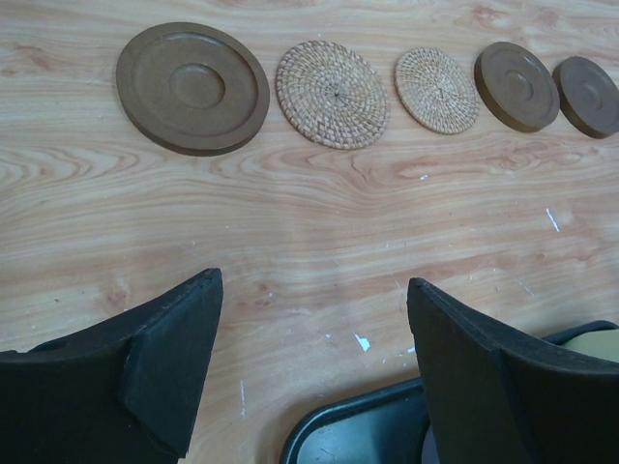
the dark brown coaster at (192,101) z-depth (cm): 27.9
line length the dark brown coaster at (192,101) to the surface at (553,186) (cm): 37.0
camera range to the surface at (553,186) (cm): 40.1
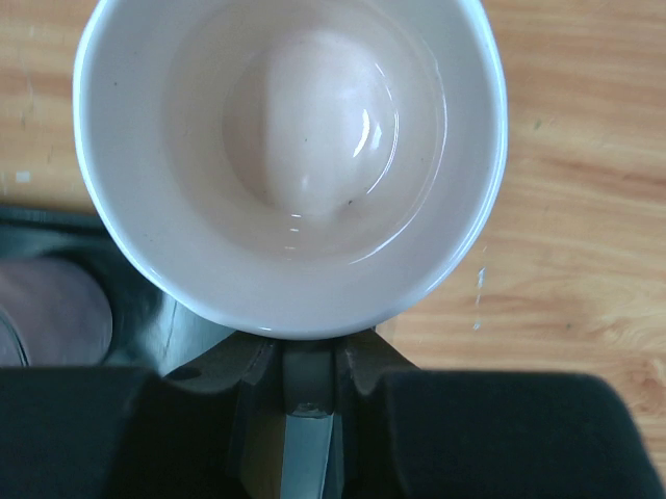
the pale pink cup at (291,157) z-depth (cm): 12.9
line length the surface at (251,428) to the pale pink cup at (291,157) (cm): 8.7
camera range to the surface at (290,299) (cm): 10.0
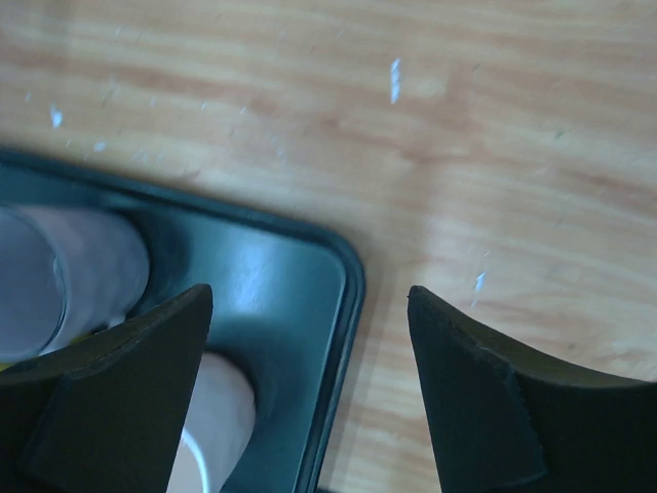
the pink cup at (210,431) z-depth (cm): 22.1
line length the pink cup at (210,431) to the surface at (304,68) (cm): 23.2
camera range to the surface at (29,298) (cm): 27.3
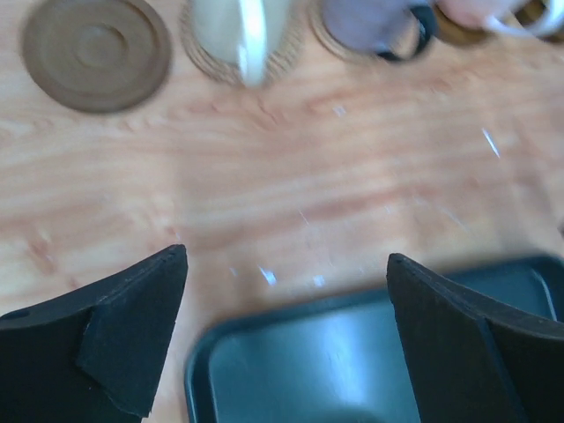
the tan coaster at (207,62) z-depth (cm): 29.0
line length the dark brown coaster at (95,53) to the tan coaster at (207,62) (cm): 8.8
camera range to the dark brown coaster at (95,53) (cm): 27.3
